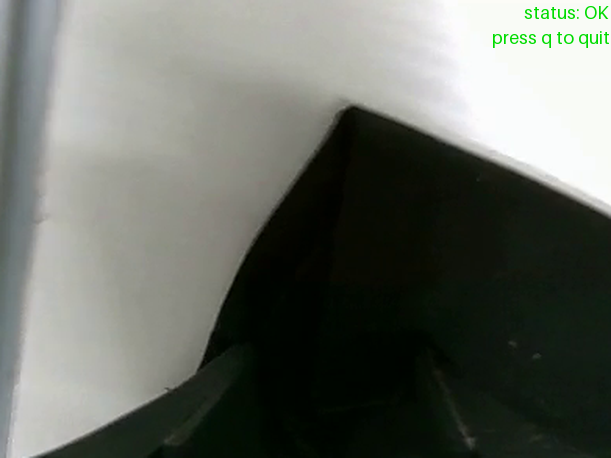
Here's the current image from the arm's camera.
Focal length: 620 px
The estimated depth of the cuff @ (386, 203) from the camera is 12.5 cm.
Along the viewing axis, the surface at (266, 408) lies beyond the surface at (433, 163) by 3.0 cm.
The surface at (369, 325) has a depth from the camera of 13.6 cm.
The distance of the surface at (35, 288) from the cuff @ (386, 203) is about 8.6 cm.
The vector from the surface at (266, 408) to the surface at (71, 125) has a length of 7.8 cm.
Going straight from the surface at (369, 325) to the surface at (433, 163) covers 4.0 cm.
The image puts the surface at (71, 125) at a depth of 13.0 cm.
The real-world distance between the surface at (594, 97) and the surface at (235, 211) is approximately 7.7 cm.
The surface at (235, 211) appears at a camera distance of 13.5 cm.
